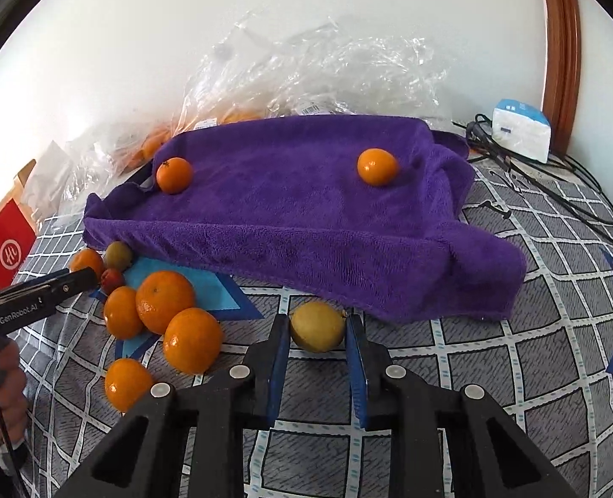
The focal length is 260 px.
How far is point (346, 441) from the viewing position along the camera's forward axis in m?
0.091

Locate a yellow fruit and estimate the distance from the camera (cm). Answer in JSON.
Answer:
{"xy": [317, 325], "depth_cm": 10.8}

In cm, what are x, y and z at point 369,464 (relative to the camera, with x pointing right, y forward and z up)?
(2.6, 8.1, -9.1)

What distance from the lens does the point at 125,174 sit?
375mm

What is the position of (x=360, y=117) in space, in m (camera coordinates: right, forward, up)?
(0.059, 0.263, 0.148)

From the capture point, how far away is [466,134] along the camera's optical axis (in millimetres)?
297

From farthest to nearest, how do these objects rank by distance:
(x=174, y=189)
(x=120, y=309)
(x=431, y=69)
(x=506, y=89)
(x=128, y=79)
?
(x=128, y=79), (x=506, y=89), (x=431, y=69), (x=174, y=189), (x=120, y=309)

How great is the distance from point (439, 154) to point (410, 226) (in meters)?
0.066

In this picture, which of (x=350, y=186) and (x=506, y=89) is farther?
(x=506, y=89)

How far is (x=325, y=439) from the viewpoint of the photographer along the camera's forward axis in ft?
0.306

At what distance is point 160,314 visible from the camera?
0.427 feet

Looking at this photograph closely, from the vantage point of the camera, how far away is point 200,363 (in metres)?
0.114

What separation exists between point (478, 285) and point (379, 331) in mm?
57

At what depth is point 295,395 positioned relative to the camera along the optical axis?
0.361 feet

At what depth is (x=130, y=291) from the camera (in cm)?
14.4

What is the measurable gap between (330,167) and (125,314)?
0.694 ft

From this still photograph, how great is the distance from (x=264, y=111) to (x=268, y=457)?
1.342 ft

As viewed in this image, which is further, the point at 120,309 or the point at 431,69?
the point at 431,69
